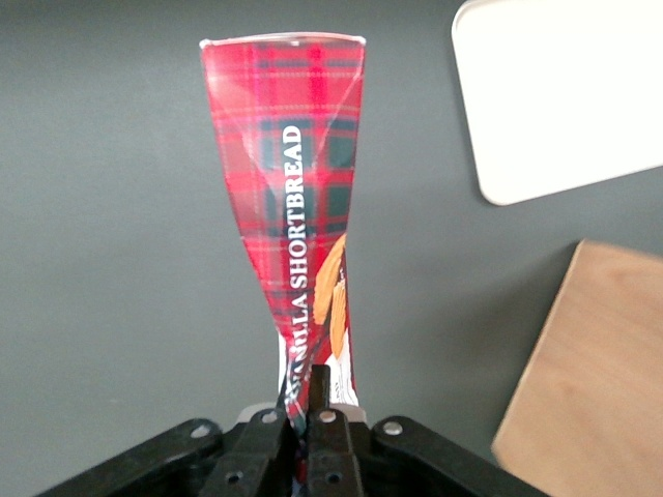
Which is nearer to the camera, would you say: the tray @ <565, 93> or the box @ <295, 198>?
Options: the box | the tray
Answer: the box
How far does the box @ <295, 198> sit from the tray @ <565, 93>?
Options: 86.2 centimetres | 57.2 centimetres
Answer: 57.2 centimetres
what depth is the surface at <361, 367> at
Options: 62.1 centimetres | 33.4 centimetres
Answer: 62.1 centimetres
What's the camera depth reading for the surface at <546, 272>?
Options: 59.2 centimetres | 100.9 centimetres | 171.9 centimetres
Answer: 59.2 centimetres
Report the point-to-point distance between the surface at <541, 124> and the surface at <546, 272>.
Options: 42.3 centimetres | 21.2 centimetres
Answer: 21.2 centimetres
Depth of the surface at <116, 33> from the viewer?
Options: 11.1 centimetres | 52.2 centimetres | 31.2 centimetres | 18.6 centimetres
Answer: 52.2 centimetres
